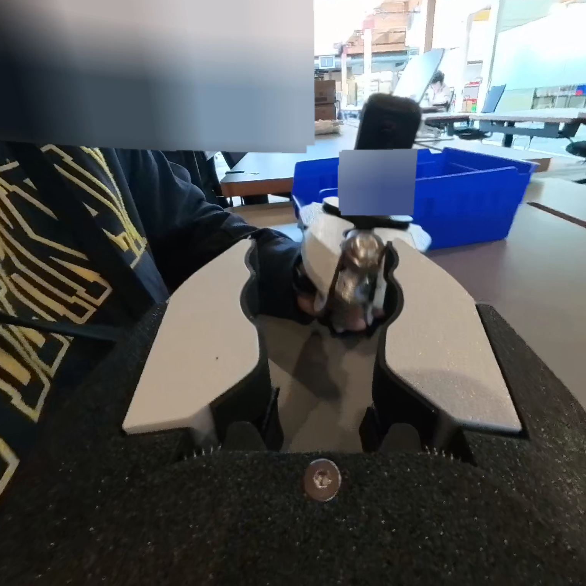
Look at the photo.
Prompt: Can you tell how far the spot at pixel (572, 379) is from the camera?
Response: ~211 mm.

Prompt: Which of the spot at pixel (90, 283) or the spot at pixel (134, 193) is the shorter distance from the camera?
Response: The spot at pixel (90, 283).

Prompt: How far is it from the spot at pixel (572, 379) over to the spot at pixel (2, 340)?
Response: ~331 mm.

